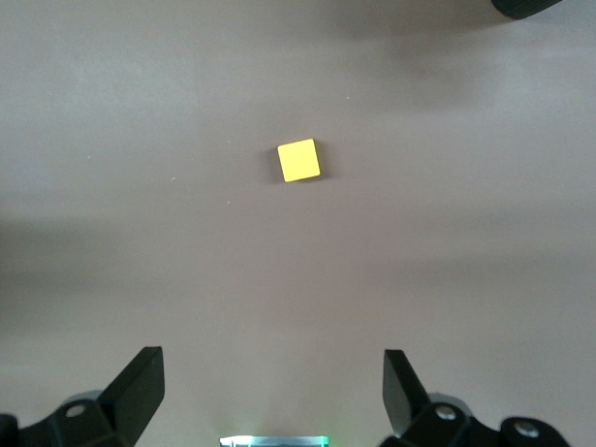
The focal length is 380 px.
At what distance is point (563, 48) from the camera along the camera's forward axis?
0.503 m

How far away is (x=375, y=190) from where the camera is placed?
560 mm

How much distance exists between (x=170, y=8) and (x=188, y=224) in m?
0.305

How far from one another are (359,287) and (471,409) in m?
0.304

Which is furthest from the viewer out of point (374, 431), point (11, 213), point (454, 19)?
point (374, 431)

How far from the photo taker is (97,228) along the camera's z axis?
59.0 centimetres

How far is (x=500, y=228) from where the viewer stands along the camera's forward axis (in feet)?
1.857

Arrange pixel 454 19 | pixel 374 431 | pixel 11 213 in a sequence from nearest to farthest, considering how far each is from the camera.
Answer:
pixel 454 19
pixel 11 213
pixel 374 431

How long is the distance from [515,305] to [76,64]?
29.86 inches

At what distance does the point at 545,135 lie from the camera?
20.90 inches

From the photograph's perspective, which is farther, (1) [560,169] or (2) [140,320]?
(2) [140,320]

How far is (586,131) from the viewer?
20.77 inches

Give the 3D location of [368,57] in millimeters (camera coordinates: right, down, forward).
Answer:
(98, -230, 516)

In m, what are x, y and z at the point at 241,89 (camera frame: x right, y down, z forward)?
(-0.080, -0.190, 0.532)

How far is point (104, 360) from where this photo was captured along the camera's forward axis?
2.125 ft

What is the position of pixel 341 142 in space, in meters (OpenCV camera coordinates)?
(0.063, -0.118, 0.545)

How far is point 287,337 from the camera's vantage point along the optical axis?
62.4cm

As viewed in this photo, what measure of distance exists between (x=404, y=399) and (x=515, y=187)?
1.747 feet

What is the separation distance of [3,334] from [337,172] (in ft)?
2.061

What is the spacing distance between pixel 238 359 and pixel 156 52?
1.619 ft

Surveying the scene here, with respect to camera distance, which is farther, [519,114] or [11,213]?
[11,213]

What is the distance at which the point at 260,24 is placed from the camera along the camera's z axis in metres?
0.511
